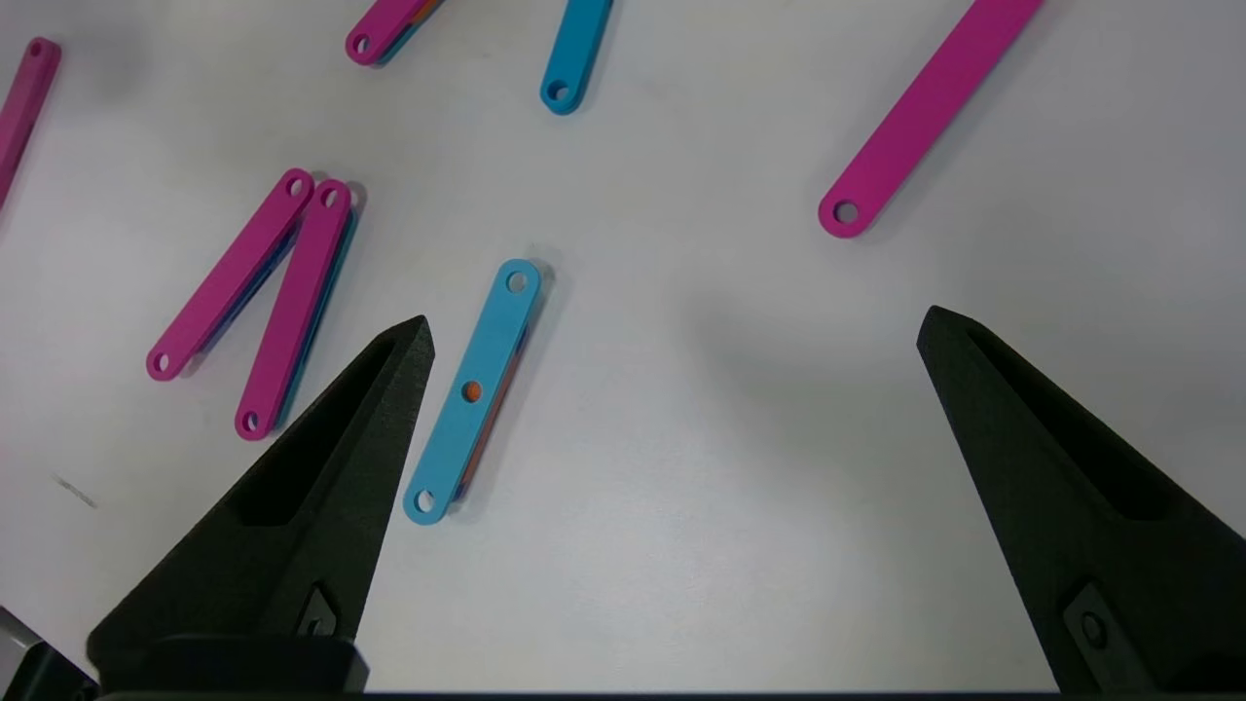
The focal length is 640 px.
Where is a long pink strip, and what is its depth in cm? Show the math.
Pixel: (326, 215)
Edges: (249, 439), (339, 181)
Span in pixels = √((339 − 249)² + (439 − 181)²) = 273 px
Actual span ≈ 12.8 cm
Distance from the camera = focal length × actual span ÷ span in pixels = 640 × 12.8 ÷ 273 = 30.0 cm
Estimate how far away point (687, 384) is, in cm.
25.5
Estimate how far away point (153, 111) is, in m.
0.350
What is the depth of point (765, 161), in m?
0.258
